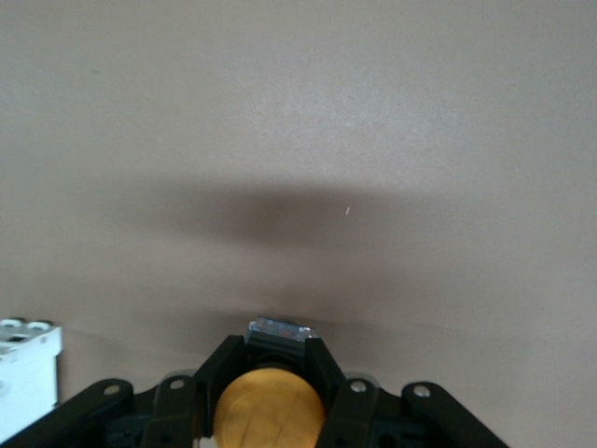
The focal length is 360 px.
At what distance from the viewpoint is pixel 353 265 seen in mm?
199

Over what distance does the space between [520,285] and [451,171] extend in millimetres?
74

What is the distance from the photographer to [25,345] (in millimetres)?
189

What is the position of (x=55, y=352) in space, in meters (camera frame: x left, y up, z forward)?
(0.146, -0.075, 0.212)

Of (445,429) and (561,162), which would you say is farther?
(561,162)

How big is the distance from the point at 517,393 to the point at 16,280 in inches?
11.80

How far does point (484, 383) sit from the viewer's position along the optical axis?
206 mm

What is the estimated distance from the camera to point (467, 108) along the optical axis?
0.184m

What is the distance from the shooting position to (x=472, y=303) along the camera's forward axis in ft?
0.654

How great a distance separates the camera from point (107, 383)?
114 mm

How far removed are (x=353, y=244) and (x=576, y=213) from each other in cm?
11.9

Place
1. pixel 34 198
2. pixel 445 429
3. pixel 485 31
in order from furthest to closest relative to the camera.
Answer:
pixel 34 198 > pixel 485 31 > pixel 445 429

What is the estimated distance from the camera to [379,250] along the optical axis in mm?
198

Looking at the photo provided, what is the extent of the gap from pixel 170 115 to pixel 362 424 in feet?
0.561

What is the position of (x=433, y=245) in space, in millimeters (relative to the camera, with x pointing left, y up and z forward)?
(-72, -11, 196)

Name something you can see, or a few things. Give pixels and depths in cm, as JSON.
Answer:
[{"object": "yellow button", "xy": [269, 406], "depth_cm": 11.9}]

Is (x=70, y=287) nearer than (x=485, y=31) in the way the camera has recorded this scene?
No

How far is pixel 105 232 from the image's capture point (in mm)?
204
